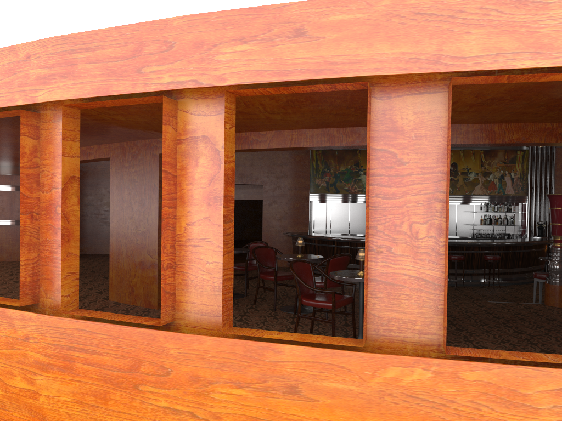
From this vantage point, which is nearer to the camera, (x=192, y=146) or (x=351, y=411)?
(x=351, y=411)

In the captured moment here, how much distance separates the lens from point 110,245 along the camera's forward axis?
22.8ft

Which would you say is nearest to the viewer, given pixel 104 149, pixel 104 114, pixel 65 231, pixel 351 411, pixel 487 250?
pixel 351 411

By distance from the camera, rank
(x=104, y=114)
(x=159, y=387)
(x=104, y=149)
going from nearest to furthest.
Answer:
(x=159, y=387), (x=104, y=114), (x=104, y=149)

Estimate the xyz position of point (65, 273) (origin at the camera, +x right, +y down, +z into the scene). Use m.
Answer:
(-1.51, 0.39, 3.40)

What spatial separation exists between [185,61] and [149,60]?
10.4 inches

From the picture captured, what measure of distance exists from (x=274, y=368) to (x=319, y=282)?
131 inches

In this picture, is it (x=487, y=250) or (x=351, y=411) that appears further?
(x=487, y=250)

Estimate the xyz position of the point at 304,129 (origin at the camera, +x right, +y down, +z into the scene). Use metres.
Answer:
(0.27, -0.98, 5.44)

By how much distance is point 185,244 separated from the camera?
316 cm

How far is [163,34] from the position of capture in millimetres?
2944

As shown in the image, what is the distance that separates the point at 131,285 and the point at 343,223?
9.06 meters

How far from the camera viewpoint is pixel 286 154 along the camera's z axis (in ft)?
47.5

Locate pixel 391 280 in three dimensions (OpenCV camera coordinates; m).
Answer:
(0.63, 0.36, 2.76)

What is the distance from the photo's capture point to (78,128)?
3.48 metres

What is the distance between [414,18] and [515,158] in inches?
512

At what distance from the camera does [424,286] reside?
2710mm

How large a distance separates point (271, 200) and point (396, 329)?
39.0ft

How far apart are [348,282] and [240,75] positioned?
9462 mm

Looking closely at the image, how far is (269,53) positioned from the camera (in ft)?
8.94

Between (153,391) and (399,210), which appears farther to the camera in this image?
(153,391)

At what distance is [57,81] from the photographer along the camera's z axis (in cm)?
327

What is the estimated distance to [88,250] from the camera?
1360cm
